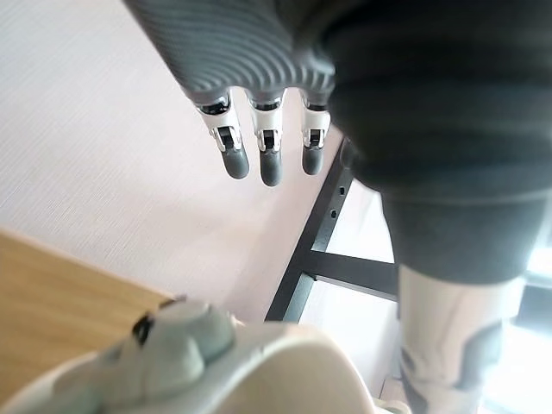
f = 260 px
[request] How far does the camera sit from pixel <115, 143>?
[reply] About 13.2cm
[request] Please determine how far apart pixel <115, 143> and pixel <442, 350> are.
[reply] About 16.2cm
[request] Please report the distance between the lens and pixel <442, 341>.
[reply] About 7.4cm
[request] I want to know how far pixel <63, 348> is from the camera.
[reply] About 10.2cm
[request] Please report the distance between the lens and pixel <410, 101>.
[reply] About 4.9cm
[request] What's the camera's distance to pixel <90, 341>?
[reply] About 10.9cm
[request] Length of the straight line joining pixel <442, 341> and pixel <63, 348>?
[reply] About 13.6cm
